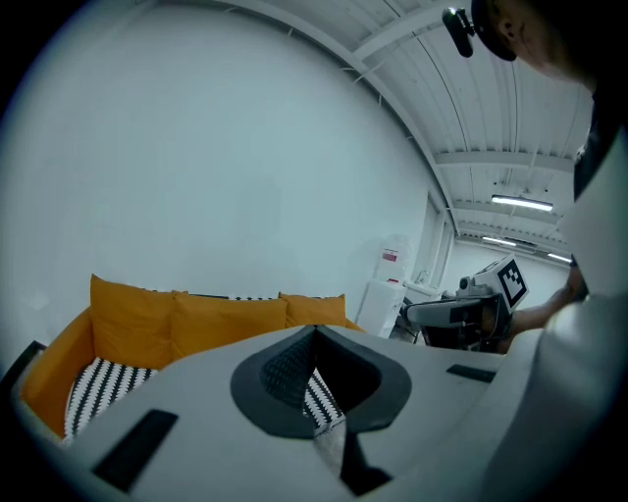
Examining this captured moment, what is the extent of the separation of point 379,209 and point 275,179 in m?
1.04

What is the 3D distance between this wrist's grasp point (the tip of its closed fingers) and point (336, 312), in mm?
931

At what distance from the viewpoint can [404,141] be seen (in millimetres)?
1521

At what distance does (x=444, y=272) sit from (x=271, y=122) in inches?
225.81

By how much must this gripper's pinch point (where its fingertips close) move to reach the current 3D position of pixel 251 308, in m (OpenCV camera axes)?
(-0.302, 0.215, 0.532)

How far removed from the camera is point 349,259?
126.8 centimetres

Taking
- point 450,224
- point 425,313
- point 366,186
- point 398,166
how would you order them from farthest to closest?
point 450,224
point 398,166
point 366,186
point 425,313

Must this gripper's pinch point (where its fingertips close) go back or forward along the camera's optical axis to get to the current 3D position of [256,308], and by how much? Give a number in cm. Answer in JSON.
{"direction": "forward", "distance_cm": 54.8}

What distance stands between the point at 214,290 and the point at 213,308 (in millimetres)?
243

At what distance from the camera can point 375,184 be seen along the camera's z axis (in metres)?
1.29

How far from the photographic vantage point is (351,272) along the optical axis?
4.294 feet

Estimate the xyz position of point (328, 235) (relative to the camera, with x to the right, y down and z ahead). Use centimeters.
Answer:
(10.3, -11.5, 109.6)

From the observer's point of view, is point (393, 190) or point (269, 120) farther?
point (393, 190)

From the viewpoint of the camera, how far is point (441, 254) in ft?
11.84

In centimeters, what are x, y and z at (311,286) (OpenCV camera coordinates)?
(-2.1, 26.7, 109.2)

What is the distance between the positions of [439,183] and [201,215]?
12.486 ft

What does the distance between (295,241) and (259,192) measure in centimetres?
37.5

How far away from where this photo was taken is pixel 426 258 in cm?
301.7

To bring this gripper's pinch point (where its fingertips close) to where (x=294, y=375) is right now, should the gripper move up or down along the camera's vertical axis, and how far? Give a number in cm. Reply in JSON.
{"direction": "down", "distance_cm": 1.9}

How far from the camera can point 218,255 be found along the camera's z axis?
720 mm

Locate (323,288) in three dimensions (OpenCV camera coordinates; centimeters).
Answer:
(7.1, 30.0, 115.9)

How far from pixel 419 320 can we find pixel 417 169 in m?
2.54

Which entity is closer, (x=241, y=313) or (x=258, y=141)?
(x=241, y=313)

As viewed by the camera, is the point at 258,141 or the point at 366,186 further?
the point at 366,186

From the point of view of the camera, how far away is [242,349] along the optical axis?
66 millimetres

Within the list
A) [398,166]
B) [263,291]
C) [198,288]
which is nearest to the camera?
[198,288]

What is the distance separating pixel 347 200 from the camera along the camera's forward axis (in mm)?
1141
